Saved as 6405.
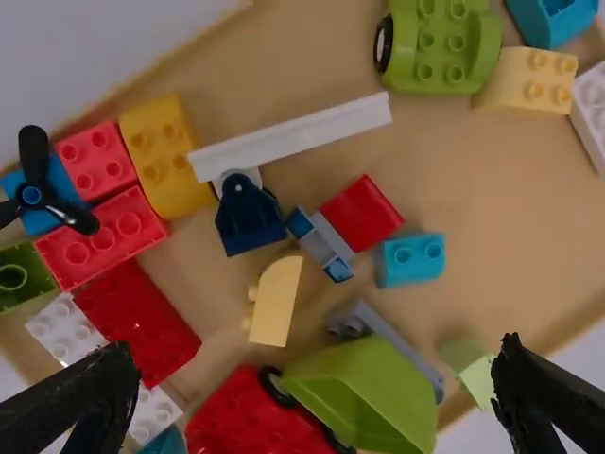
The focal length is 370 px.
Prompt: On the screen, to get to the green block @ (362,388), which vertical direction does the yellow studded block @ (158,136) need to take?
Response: down

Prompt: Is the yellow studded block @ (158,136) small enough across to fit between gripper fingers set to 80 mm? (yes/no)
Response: Yes

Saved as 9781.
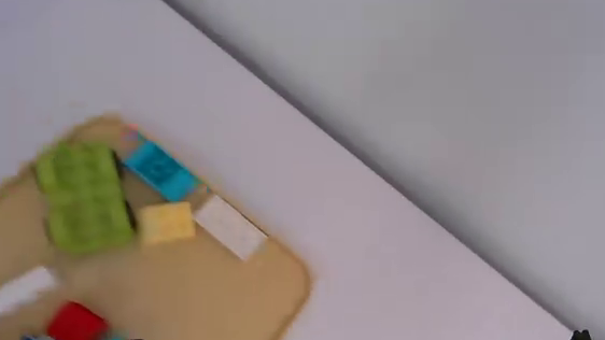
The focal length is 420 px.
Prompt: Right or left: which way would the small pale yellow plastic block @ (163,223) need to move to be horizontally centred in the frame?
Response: right

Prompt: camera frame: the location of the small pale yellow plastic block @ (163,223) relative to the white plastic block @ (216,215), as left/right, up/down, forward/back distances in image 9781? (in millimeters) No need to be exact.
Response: left by 39, down by 7, back by 25

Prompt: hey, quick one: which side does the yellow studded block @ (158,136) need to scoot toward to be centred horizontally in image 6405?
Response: right

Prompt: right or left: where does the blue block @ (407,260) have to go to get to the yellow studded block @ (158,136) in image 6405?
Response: left

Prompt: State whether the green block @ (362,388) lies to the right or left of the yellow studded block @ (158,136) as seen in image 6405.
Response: right

